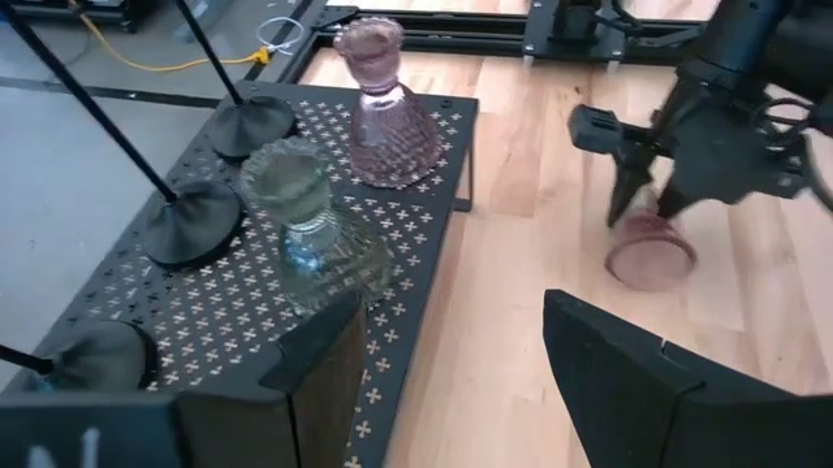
Need to move the gripper away from the black candle stick holder near x=253, y=122 — which way sideways should it go?
right
Image question: is the black candle stick holder near x=253, y=122 up or down from the stand near x=195, y=219?
up
Should the stand near x=195, y=219 be moved right or left so that it lands in the horizontal middle of the photo?
right
If we drive the gripper forward 300 mm, do the fingertips go past the point where they'd be even with the stand near x=195, y=219? (yes/no)
Yes
